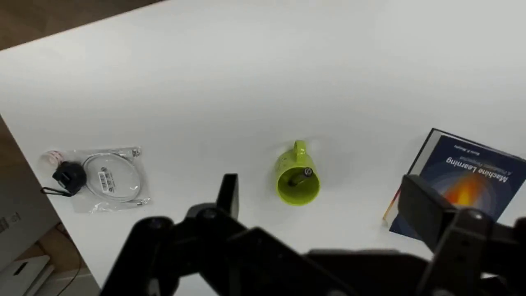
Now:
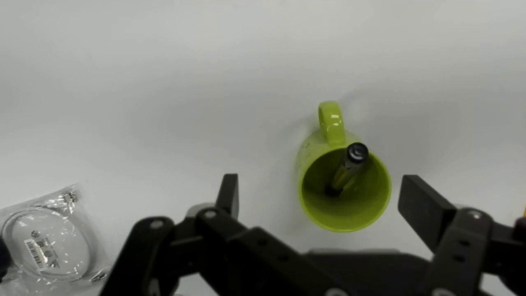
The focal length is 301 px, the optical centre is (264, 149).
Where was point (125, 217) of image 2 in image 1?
[166, 173]
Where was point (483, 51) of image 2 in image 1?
[383, 131]
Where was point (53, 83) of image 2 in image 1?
[146, 85]
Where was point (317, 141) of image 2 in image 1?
[291, 159]
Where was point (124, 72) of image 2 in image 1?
[192, 91]
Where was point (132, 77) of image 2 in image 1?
[195, 95]
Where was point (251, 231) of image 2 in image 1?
on the gripper
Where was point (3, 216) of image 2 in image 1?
[87, 154]
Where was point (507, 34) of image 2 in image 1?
[396, 126]
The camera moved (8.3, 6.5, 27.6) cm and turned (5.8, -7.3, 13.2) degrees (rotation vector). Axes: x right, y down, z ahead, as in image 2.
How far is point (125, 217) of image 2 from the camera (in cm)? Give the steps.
Same point in image 1: (166, 173)
Lens distortion: small
Without the rotation = (166, 173) rotated by (-5.8, 7.3, -13.2) degrees = (217, 220)
Parallax in x = 217 - 125 = 92 px
Pixels from centre = 217 - 264 = -47 px
Depth = (focal length * move right - pixels from centre * move ahead) / parallax = (301 * 8.3 - (-47) * 27.6) / 92 = (2498.3 - (-1297.2)) / 92 = 3795.5 / 92 = 41.3 cm
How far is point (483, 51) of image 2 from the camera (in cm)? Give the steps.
Same point in image 1: (383, 131)
Lens distortion: small
Without the rotation = (383, 131) rotated by (-5.8, 7.3, -13.2) degrees = (425, 128)
Parallax in y = 128 - 51 = 77 px
Pixels from centre = 128 - 149 = -21 px
Depth = (focal length * move down - pixels from centre * move ahead) / parallax = (301 * 6.5 - (-21) * 27.6) / 77 = (1956.5 - (-579.6)) / 77 = 2536.1 / 77 = 32.9 cm
